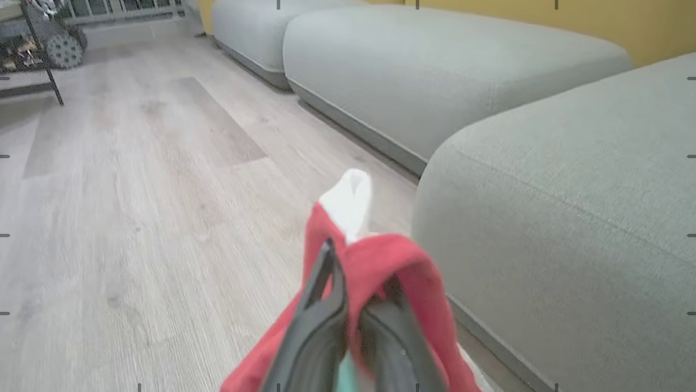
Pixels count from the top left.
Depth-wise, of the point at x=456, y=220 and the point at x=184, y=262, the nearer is the point at x=456, y=220.
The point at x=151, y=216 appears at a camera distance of 106.6 cm.
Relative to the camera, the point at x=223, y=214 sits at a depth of 105.0 cm.
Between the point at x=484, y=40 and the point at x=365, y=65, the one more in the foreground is the point at x=484, y=40.
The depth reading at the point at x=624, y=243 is 37.1 cm.
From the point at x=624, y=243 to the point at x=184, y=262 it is 83.5 cm.
